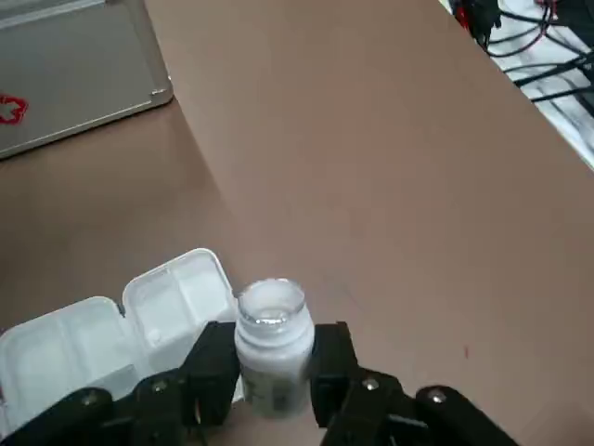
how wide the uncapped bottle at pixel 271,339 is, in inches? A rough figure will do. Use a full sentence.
The real-world width of the uncapped bottle at pixel 271,339 is close to 1 inch.
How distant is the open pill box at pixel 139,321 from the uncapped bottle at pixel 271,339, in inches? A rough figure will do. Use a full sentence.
Measured point to point, the uncapped bottle at pixel 271,339 and the open pill box at pixel 139,321 are 7 inches apart.
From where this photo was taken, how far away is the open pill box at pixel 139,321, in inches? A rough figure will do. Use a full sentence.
Seen from the camera, the open pill box at pixel 139,321 lies at a depth of 10 inches.
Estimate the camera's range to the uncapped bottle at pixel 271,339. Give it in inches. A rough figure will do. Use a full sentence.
Looking through the camera, the uncapped bottle at pixel 271,339 is about 5 inches away.
